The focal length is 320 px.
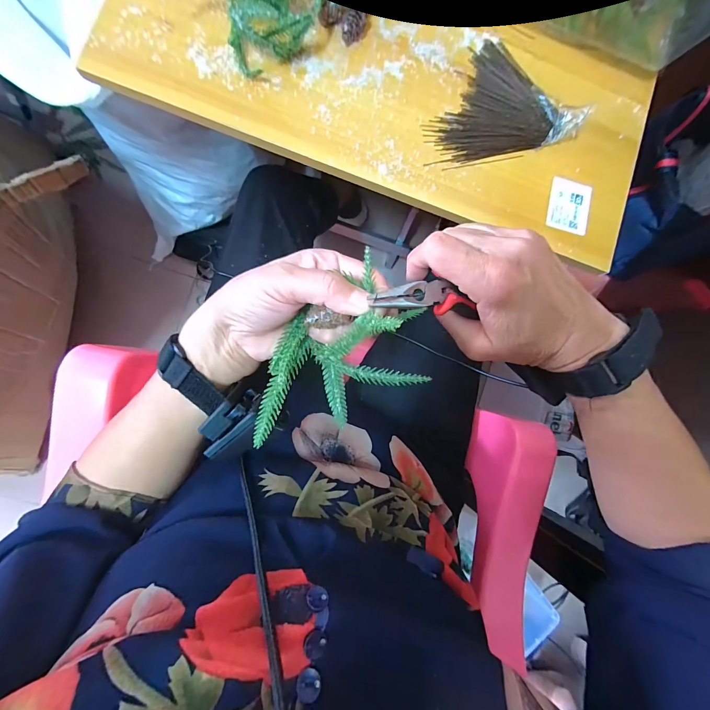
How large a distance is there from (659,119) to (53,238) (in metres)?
0.954

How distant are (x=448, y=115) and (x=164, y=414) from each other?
1.338 feet

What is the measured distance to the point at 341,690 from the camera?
0.520 feet

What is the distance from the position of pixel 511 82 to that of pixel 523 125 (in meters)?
0.049

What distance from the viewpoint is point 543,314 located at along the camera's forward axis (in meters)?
0.188

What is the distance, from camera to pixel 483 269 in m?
0.180

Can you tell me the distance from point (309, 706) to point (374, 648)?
0.042 meters

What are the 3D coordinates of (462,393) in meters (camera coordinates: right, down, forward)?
(0.143, 0.052, 0.423)

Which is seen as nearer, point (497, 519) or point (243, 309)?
point (243, 309)

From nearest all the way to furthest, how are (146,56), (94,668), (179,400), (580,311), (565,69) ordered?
(94,668) → (580,311) → (179,400) → (146,56) → (565,69)

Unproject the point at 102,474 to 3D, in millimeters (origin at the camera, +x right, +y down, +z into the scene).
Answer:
(-188, 89, 236)

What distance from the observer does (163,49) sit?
1.031 ft

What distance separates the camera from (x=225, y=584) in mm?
182

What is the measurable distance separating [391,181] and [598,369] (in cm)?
26.8

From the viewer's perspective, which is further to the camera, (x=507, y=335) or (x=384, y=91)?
(x=384, y=91)

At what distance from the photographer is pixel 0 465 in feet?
1.952

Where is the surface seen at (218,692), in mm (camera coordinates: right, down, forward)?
(-62, 155, 146)

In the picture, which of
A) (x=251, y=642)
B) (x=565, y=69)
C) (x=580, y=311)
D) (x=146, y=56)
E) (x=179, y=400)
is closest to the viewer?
(x=251, y=642)

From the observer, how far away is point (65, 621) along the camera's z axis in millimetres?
174

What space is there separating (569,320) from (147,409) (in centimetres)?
28.6

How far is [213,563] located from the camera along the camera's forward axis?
0.643 ft

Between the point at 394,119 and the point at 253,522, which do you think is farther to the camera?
the point at 394,119

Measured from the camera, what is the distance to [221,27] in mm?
324
